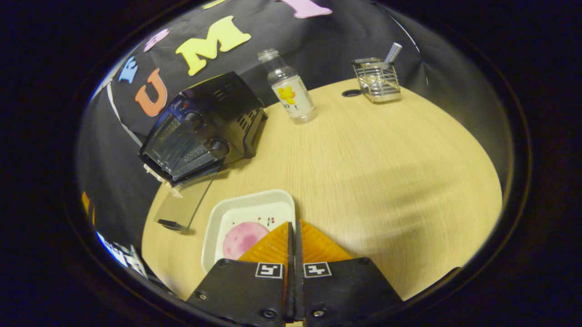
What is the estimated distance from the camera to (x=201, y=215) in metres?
0.240

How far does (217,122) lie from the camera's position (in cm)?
20.6

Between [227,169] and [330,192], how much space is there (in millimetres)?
238

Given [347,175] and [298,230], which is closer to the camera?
[298,230]

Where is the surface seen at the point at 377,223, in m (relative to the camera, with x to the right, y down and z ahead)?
(0.084, 0.062, 0.114)

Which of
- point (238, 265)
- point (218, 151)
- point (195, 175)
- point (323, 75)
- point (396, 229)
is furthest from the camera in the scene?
point (323, 75)

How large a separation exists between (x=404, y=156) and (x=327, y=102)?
25.1 centimetres

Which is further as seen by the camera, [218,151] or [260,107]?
[260,107]

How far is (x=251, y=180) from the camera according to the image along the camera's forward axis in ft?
0.808

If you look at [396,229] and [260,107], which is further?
[260,107]

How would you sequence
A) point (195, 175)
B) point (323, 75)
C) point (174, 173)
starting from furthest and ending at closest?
point (323, 75) → point (174, 173) → point (195, 175)

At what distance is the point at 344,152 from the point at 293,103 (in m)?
0.149

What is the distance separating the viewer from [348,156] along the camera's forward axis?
0.190 m

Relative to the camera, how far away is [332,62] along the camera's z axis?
1.428 ft

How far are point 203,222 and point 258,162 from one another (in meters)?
0.174

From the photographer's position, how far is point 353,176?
0.165 meters

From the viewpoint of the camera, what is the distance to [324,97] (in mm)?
354

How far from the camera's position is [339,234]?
125mm

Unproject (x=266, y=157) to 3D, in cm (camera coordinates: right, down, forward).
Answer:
(-4.6, -2.0, 27.5)

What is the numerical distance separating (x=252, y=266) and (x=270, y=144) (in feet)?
0.866

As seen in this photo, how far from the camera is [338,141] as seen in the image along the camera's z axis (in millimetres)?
221

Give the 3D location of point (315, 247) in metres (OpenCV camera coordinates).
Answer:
(0.019, 0.070, 0.095)

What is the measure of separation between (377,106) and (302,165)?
21.4 centimetres
